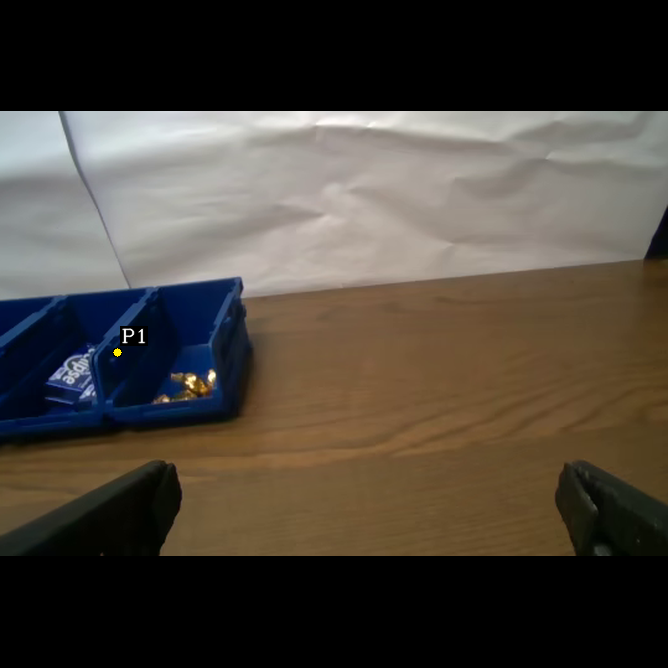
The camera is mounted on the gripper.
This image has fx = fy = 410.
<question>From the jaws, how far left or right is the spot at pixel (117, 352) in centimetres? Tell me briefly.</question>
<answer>Roughly 22.8 cm to the left.</answer>
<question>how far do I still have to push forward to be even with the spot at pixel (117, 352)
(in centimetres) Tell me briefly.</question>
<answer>22.6 cm.</answer>
